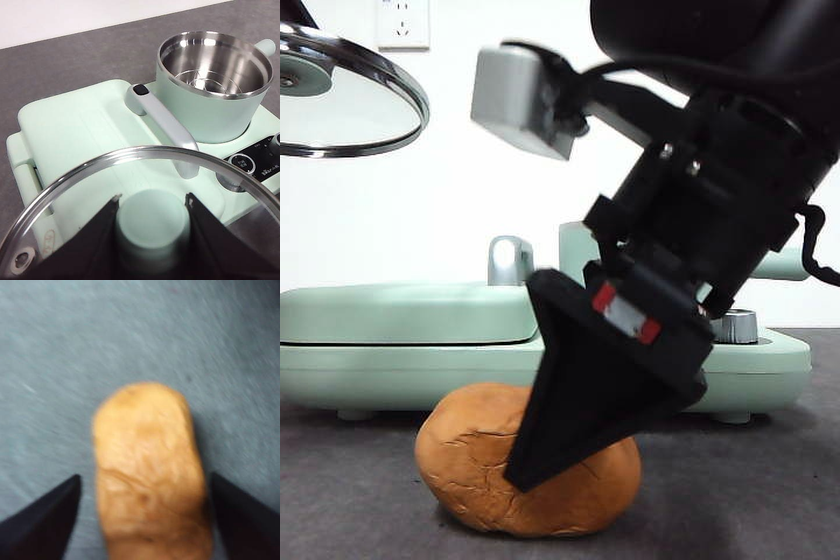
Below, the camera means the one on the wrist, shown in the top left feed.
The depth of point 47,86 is 52.7 centimeters.
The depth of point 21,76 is 54.9 centimeters.
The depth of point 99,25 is 68.9 centimeters.
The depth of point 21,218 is 15.2 centimeters.
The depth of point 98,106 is 37.0 centimeters.
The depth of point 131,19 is 72.0 centimeters.
